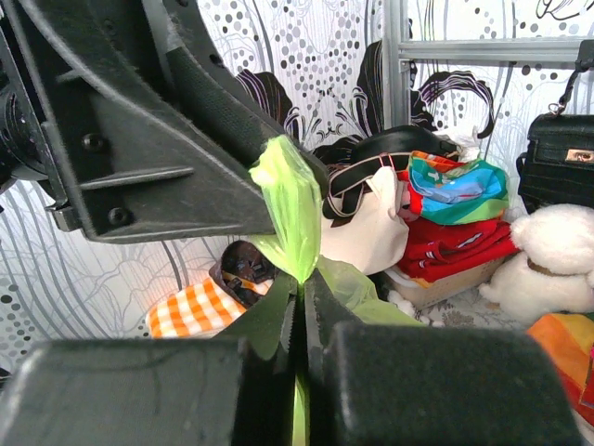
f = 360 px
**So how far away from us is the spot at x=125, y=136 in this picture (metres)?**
From where the picture was taken, the spot at x=125, y=136 is about 0.126m away.

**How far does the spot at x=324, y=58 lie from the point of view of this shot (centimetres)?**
The range from the camera to the spot at x=324, y=58 is 73.1cm.

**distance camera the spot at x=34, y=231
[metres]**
The spot at x=34, y=231 has a depth from the camera of 0.576m.

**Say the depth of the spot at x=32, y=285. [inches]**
The spot at x=32, y=285 is at a depth of 23.8in.

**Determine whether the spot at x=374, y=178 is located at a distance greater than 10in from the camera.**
yes

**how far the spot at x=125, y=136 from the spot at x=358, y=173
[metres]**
The actual distance between the spot at x=125, y=136 and the spot at x=358, y=173 is close to 0.611m.

